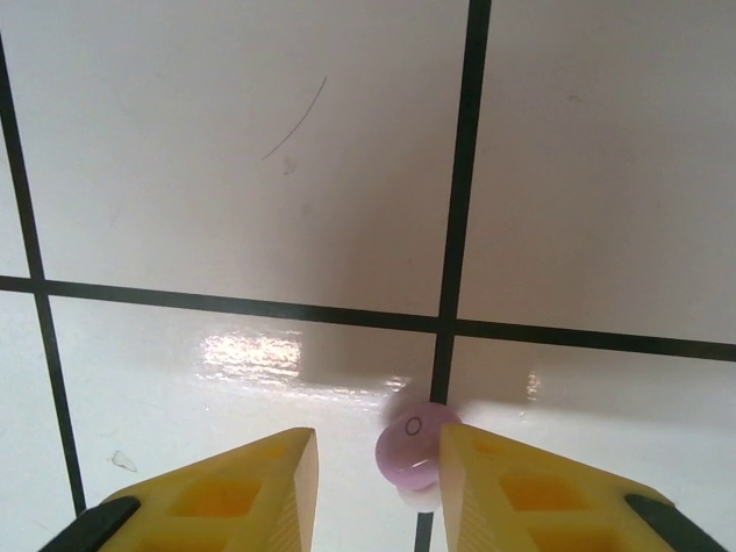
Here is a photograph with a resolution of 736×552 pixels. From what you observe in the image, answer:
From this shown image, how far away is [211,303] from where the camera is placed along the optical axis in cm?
10.7

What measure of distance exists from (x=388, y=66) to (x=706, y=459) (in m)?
0.11

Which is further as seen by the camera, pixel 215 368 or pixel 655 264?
pixel 215 368

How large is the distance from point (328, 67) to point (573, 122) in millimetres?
48

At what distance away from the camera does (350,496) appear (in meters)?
0.12

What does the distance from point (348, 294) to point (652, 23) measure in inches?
2.97

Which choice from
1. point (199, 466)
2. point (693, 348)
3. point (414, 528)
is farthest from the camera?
point (414, 528)

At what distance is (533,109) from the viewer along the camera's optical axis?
0.09 meters

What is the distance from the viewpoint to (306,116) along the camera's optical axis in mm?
92

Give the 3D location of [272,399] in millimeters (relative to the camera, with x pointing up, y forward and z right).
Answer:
(-30, 113, -23)

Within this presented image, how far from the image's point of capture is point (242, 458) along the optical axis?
0.07 metres

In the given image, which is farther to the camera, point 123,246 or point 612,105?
point 123,246

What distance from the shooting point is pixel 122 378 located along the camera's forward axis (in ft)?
0.39

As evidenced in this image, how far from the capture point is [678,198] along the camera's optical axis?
8.7 centimetres

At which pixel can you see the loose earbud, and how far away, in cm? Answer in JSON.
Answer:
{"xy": [412, 452], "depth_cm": 9.7}

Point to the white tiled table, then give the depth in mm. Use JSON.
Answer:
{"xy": [230, 171], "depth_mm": 97}

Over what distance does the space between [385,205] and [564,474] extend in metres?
0.06

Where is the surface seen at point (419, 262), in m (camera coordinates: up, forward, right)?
(0.003, 0.098, 0.011)

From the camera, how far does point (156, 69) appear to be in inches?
3.67
